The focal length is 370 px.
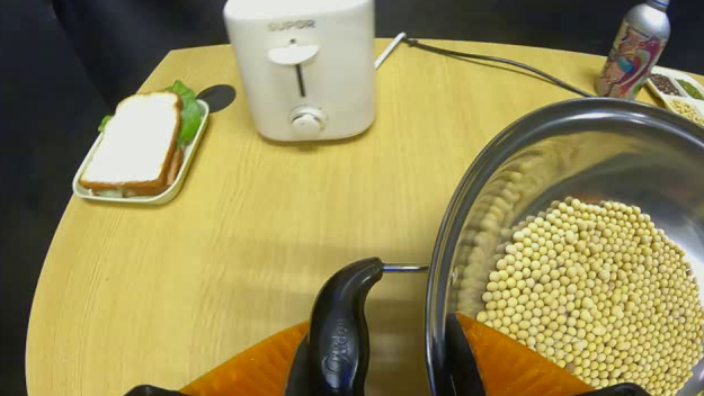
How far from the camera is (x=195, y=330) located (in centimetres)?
23.3

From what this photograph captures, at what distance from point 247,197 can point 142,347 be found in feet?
0.56

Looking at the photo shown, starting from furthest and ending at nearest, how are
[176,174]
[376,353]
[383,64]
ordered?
[383,64] → [176,174] → [376,353]

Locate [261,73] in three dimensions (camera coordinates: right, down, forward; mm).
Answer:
(-75, -112, 270)

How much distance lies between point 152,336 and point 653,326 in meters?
0.34

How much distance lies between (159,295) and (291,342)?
186mm

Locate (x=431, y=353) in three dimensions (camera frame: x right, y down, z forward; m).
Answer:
(0.025, 0.059, 0.108)

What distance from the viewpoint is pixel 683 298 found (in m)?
0.15

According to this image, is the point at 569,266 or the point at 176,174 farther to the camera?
the point at 176,174

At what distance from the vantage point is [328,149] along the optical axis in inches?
13.47

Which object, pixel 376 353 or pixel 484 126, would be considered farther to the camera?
pixel 484 126

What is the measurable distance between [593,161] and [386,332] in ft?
0.61

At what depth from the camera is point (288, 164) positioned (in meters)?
0.33

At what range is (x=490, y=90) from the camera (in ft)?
1.30

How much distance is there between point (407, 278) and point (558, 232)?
0.12m

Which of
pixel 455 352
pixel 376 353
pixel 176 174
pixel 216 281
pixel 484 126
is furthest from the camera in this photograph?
pixel 484 126

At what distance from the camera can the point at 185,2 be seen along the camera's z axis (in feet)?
1.47

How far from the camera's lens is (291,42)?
0.789 ft

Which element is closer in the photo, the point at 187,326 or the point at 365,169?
the point at 187,326

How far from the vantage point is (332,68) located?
0.27 m

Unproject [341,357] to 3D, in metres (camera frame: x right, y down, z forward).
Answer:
(-0.005, 0.057, 0.104)

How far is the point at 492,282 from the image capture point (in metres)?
0.18

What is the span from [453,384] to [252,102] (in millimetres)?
291
